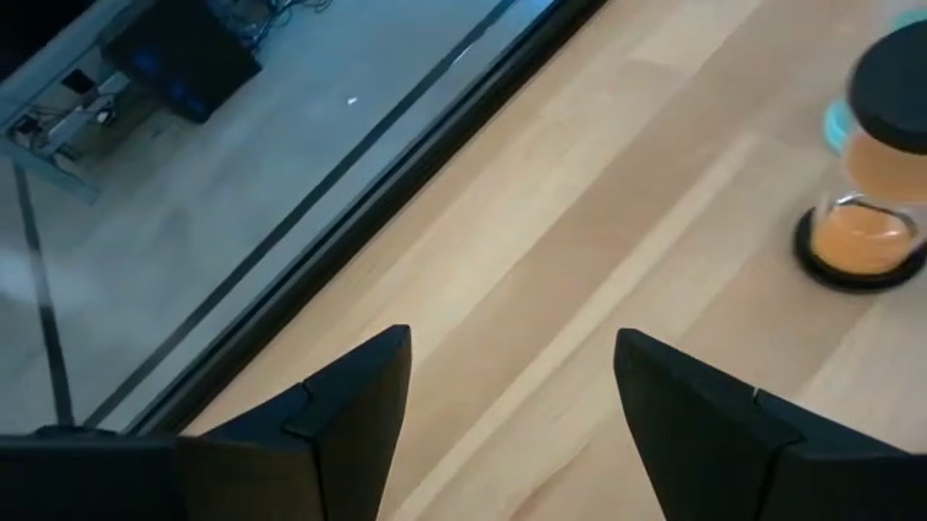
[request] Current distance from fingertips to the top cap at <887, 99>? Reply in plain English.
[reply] The top cap at <887, 99> lies roughly 0.129m from the fingertips.
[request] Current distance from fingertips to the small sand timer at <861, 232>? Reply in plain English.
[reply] The small sand timer at <861, 232> lies roughly 0.166m from the fingertips.
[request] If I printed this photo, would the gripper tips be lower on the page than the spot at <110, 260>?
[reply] Yes.
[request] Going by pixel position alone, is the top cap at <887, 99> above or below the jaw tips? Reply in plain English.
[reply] In the picture, the top cap at <887, 99> is above the jaw tips.
